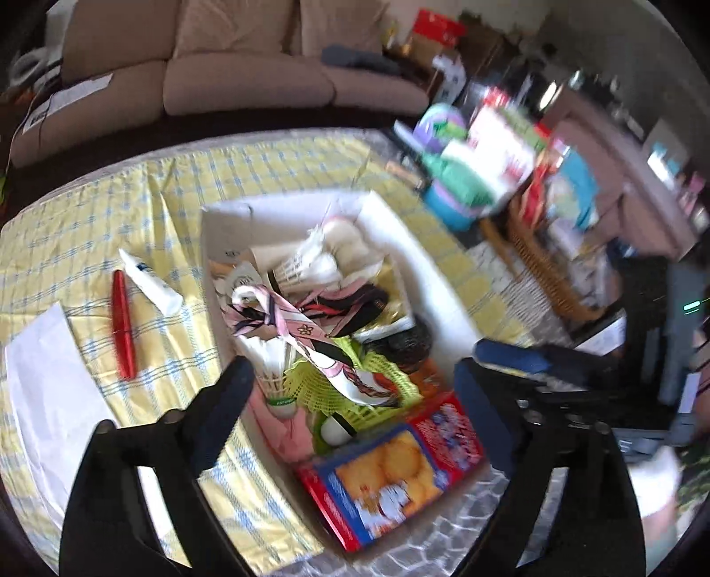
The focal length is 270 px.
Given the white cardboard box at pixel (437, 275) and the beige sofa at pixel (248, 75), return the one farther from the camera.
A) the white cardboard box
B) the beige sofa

B)

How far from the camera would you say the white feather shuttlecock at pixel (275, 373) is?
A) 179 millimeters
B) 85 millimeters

A)

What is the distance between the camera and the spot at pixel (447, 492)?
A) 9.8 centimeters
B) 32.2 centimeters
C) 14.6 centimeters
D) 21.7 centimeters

C)

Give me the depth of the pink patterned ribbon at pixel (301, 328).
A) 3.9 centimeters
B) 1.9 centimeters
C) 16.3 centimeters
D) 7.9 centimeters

C)

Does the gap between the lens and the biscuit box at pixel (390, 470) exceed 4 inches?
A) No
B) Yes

B)

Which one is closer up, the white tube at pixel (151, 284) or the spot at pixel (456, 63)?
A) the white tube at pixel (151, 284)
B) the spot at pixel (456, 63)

A)

